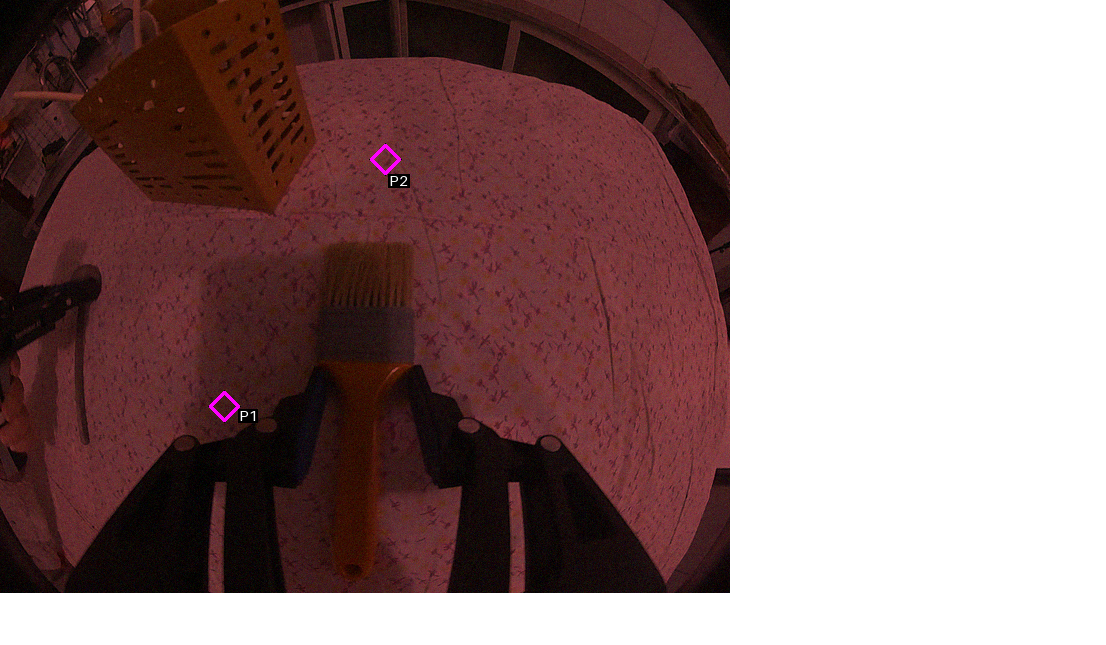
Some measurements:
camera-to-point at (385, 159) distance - 0.166m
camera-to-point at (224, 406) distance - 0.126m
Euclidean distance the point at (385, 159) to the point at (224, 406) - 0.174m
